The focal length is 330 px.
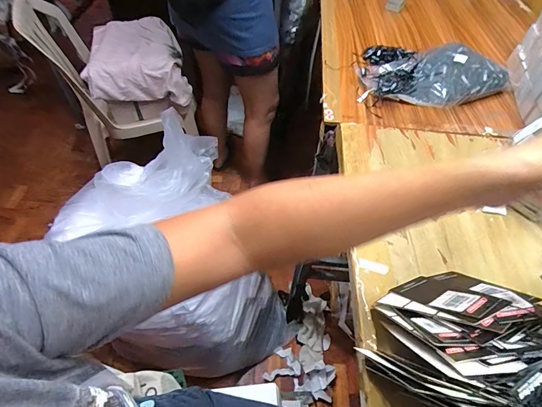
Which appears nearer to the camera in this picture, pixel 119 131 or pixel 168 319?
pixel 168 319

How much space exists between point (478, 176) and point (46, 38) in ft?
4.672

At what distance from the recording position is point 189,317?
0.774m

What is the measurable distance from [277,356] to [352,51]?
968 mm

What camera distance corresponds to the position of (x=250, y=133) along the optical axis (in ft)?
4.312

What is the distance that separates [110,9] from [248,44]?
5.987ft

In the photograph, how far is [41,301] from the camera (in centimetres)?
18.1

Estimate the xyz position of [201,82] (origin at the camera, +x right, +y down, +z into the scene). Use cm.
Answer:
(-26.7, -46.6, 126.5)

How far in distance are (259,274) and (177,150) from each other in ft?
1.557

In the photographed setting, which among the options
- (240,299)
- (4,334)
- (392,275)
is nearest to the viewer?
(4,334)

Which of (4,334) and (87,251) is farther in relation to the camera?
(87,251)

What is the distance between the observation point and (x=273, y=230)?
0.861 ft

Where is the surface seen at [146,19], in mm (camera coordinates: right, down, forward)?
(-478, -703, 1252)

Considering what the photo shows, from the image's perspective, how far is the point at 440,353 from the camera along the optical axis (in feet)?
0.849

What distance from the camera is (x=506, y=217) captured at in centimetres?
45.3

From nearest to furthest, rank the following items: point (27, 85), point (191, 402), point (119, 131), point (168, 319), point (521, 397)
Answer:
point (521, 397) < point (191, 402) < point (168, 319) < point (119, 131) < point (27, 85)

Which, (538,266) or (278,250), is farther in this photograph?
(538,266)

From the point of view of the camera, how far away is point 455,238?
1.393 feet

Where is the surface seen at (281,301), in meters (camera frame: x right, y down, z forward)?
(0.038, 0.361, 1.210)

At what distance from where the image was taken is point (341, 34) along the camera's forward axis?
2.634ft

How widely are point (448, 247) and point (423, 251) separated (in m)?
0.036

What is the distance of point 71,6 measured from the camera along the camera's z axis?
1530mm

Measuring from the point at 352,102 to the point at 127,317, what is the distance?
1.769 feet
